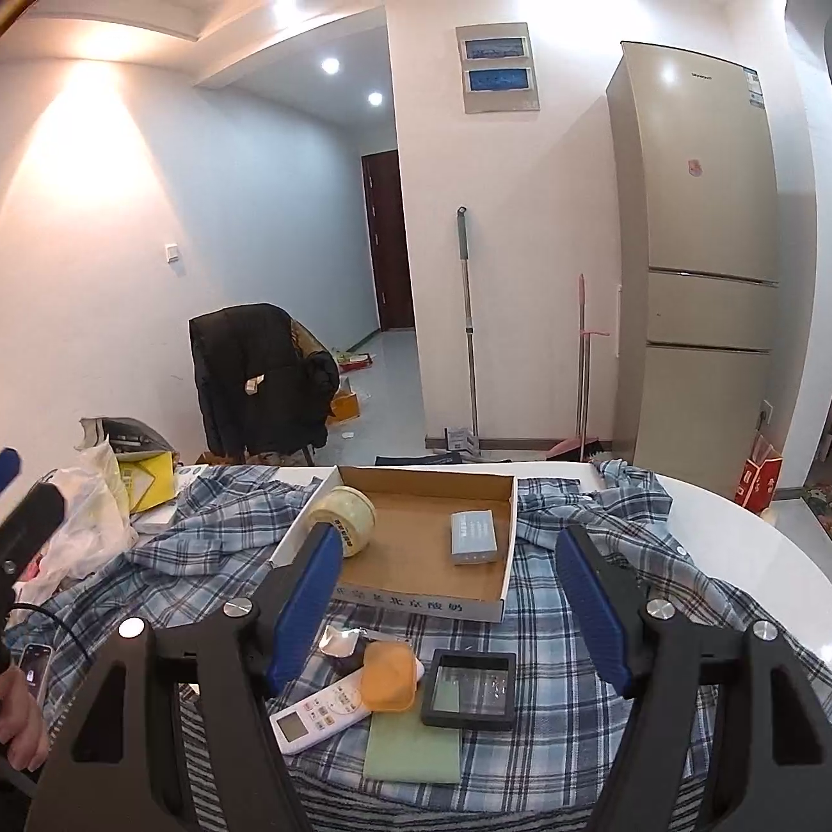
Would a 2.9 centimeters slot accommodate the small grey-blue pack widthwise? No
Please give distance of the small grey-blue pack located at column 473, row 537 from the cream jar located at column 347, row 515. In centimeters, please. 13.5
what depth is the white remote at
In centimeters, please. 24.1
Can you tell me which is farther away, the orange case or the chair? chair
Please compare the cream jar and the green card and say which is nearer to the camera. green card
